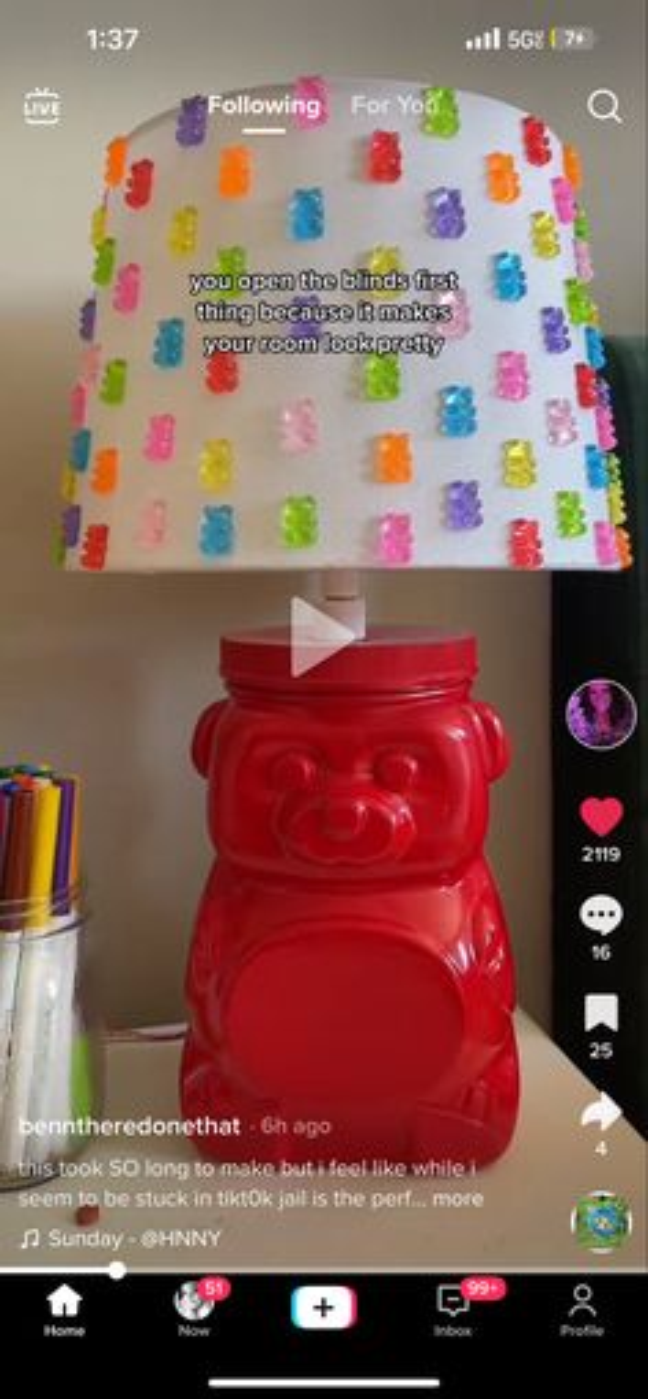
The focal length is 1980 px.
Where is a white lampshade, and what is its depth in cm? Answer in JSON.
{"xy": [374, 404], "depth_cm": 87.0}
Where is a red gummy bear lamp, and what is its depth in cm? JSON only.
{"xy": [350, 456], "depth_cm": 86.8}
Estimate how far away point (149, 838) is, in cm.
107.5
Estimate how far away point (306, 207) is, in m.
0.873
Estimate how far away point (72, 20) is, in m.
0.884
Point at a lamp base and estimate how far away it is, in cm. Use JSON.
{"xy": [352, 914], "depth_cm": 94.0}
